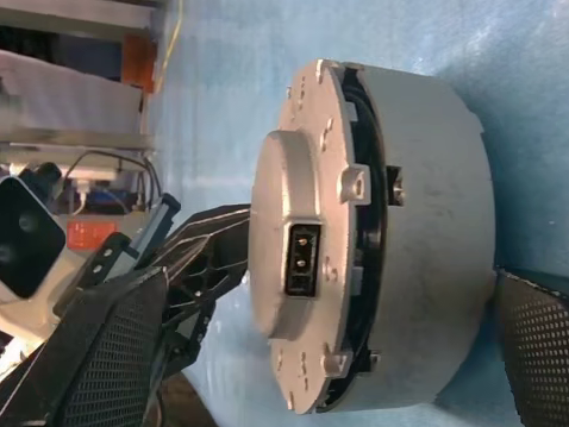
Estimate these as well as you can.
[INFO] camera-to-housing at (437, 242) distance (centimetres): 9
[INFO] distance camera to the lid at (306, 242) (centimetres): 9
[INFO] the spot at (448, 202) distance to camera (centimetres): 9
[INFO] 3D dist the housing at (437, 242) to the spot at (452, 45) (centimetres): 7
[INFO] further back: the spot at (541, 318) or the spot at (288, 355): spot at (288, 355)
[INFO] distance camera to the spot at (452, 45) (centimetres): 13
